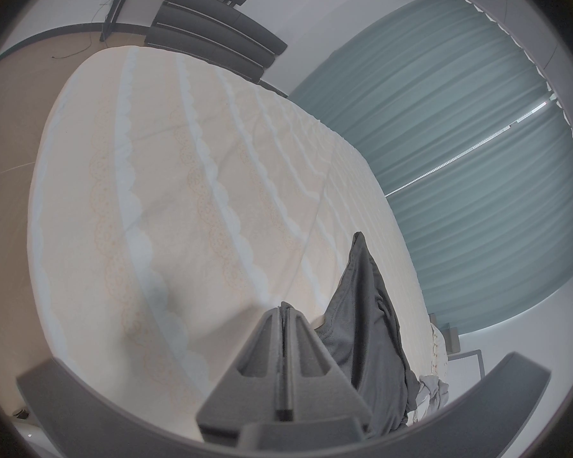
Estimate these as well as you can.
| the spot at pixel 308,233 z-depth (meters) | 0.21 |
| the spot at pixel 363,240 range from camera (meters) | 0.32 |
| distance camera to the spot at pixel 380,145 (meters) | 1.31 |
